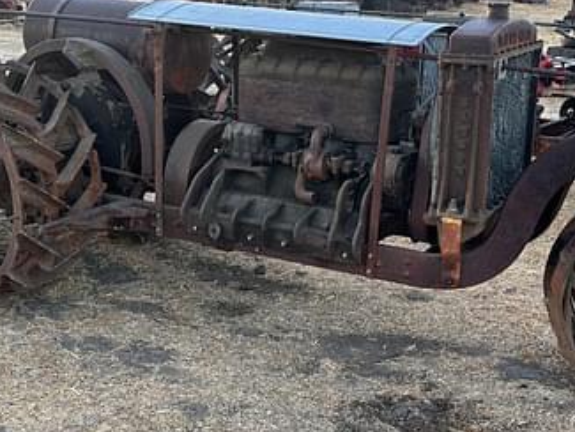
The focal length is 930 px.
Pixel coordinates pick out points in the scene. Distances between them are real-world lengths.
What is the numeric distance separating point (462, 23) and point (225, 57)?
73.4 inches

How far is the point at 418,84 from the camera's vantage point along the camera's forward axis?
176 inches

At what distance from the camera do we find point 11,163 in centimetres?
446

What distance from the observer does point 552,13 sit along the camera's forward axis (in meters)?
26.6

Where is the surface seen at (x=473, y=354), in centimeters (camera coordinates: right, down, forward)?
(92, 68, 458)

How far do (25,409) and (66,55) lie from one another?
208 cm

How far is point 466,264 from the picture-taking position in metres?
4.09

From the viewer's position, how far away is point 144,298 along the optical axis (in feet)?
17.0

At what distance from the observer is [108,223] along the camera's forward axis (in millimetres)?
4833

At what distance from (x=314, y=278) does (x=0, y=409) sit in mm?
2199

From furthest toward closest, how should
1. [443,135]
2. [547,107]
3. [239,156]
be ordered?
[547,107] > [239,156] > [443,135]

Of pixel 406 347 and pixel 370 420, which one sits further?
pixel 406 347

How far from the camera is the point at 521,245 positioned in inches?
158

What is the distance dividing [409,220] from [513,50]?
91 centimetres

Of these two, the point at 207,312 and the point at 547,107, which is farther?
the point at 547,107

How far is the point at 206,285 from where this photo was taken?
5.38 metres

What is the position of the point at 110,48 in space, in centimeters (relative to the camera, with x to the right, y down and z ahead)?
(-97, -92, 511)

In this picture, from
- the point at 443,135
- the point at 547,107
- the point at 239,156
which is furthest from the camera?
the point at 547,107

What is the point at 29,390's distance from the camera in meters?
4.07

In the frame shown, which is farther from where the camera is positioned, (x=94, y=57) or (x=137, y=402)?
(x=94, y=57)

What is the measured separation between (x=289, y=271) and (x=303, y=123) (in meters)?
1.46

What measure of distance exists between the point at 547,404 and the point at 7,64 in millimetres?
3383

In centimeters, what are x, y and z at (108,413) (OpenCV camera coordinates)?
(-74, 82, 387)
